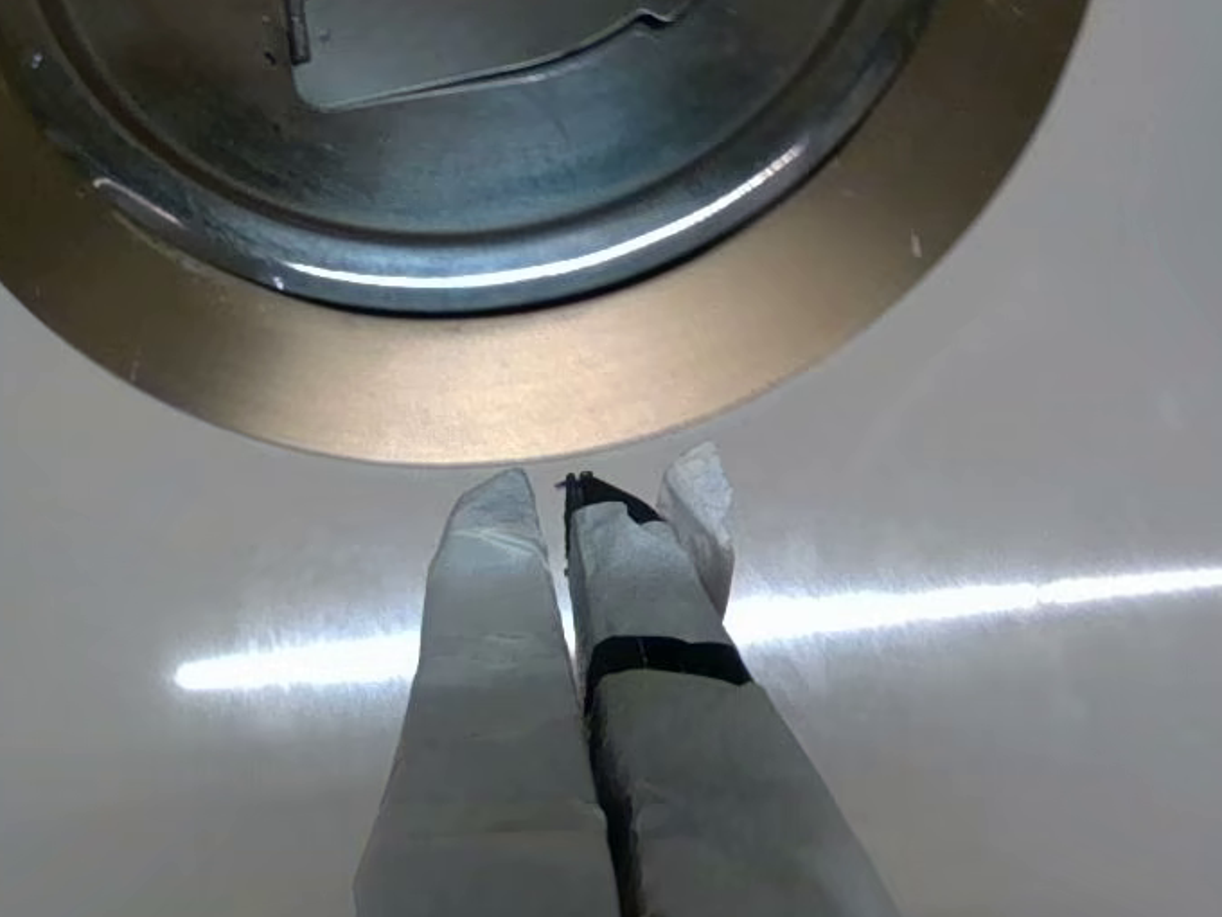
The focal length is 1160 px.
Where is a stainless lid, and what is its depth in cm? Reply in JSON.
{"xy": [435, 112], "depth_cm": 26.3}
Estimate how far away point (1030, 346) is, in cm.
25.3
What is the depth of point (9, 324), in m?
0.267
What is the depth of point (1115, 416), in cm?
25.1
